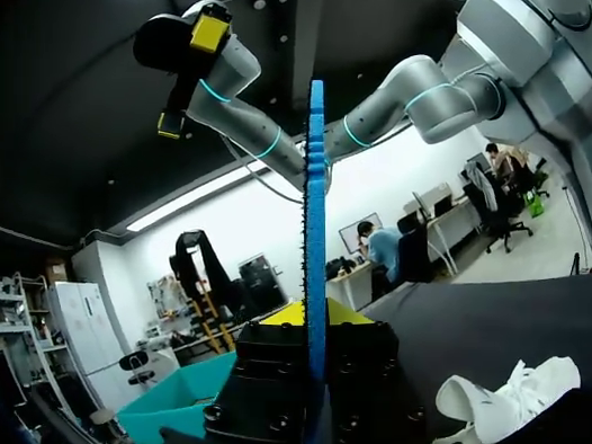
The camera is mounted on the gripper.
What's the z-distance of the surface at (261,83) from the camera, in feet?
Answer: 8.9
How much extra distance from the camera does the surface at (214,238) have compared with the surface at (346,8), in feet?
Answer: 4.6
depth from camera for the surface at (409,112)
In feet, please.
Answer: 1.3
